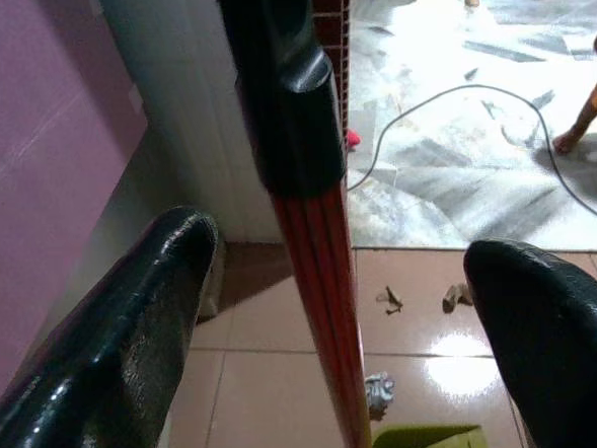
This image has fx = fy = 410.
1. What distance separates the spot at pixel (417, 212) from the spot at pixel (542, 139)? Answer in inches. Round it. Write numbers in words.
Twenty-one inches.
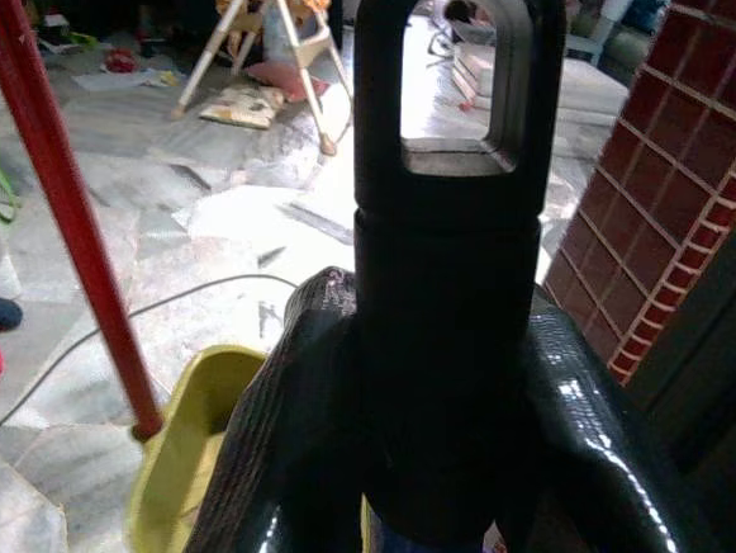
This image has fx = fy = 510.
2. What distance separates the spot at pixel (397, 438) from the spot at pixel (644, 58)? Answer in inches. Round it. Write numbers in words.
Nineteen inches.
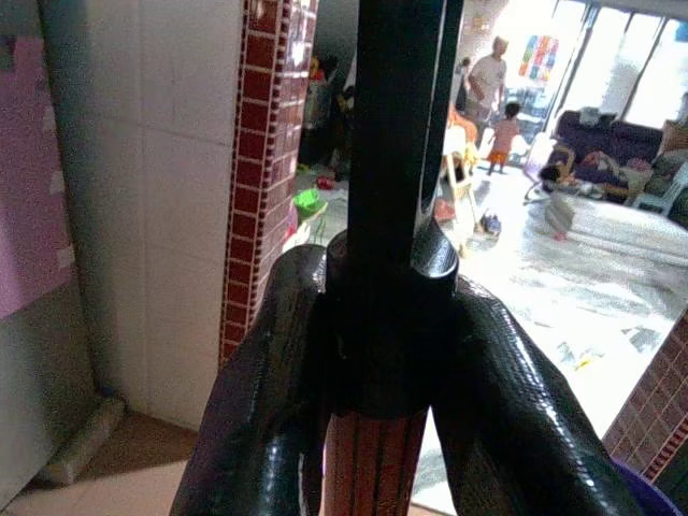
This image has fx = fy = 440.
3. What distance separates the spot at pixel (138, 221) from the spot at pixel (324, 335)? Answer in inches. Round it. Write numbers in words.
Thirty-seven inches.
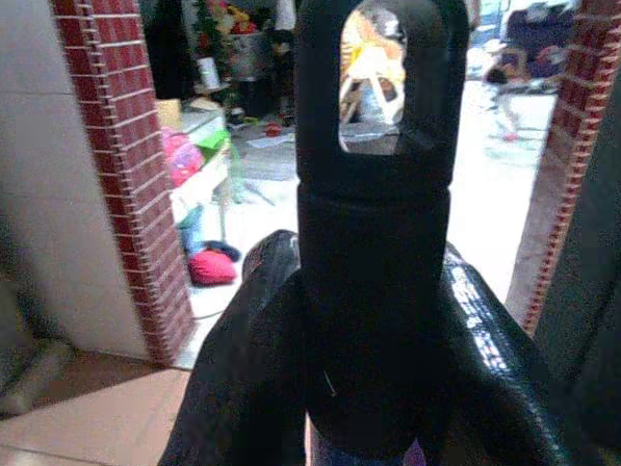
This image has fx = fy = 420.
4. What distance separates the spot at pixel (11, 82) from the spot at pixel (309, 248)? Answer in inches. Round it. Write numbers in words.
Forty-two inches.
